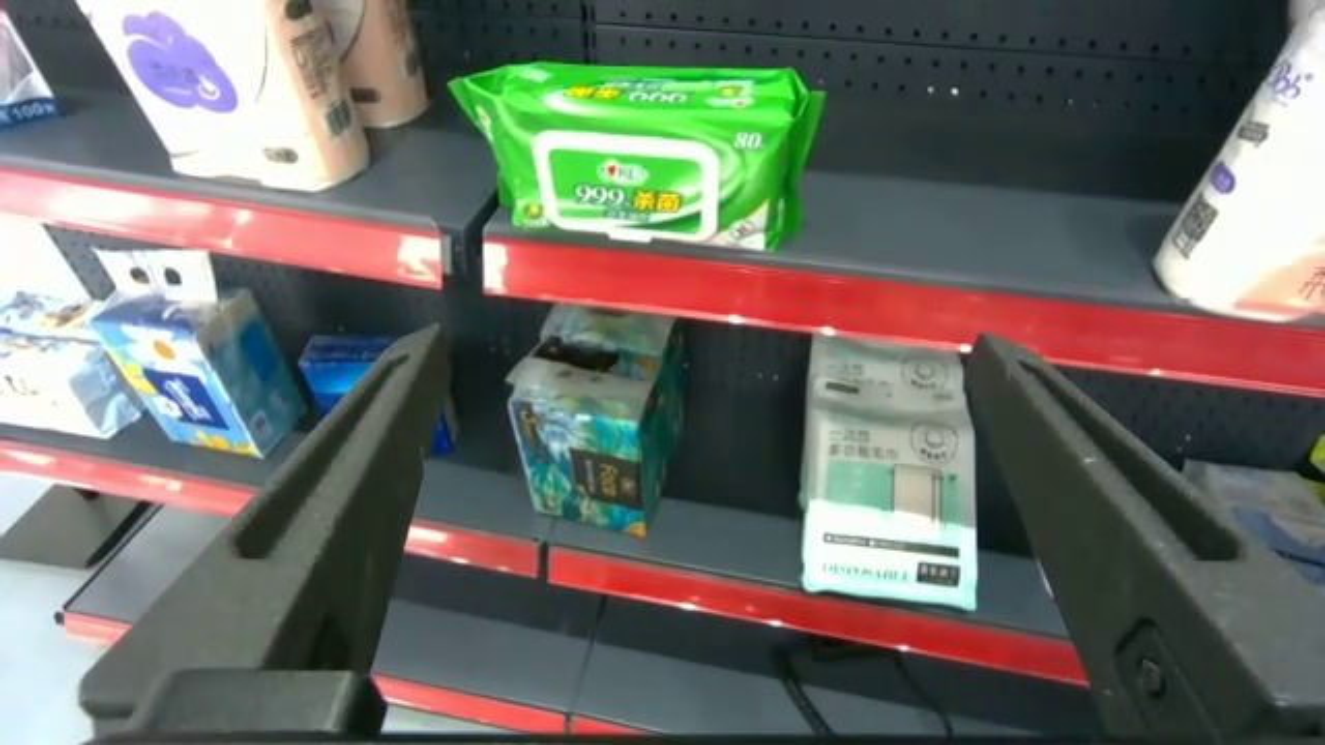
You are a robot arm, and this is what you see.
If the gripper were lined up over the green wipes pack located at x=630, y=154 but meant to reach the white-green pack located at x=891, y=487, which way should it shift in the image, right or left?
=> right
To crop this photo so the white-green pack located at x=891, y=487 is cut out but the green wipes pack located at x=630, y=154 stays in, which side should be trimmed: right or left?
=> right
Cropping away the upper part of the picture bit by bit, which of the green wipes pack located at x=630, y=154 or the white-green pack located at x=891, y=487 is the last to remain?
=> the white-green pack
